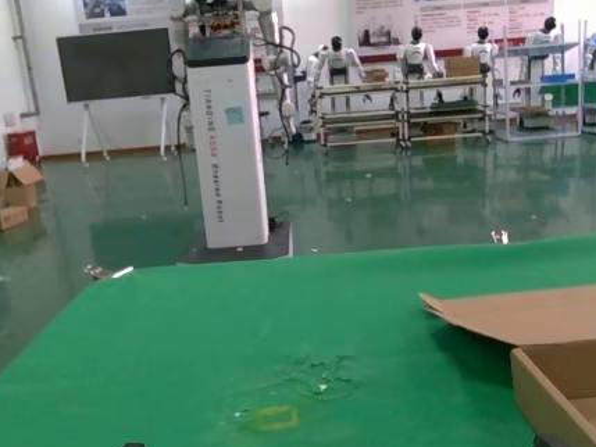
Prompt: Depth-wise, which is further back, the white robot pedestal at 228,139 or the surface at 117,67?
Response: the surface at 117,67

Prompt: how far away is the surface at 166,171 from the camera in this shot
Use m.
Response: about 5.715 m

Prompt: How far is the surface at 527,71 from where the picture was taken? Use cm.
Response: about 601.1 cm

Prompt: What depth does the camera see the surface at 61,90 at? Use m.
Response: about 6.855 m

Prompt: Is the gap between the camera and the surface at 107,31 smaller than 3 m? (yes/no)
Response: no

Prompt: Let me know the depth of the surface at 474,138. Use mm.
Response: about 5807 mm

